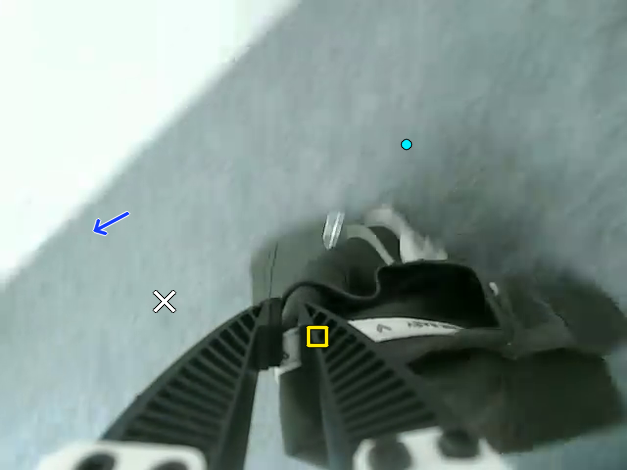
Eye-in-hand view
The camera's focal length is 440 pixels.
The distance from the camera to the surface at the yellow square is 0.113 metres.
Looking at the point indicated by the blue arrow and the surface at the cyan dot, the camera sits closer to the surface at the cyan dot.
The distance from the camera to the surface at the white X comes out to 0.421 metres.
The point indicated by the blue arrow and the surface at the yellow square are 0.443 metres apart.
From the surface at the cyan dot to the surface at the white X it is 0.265 metres.
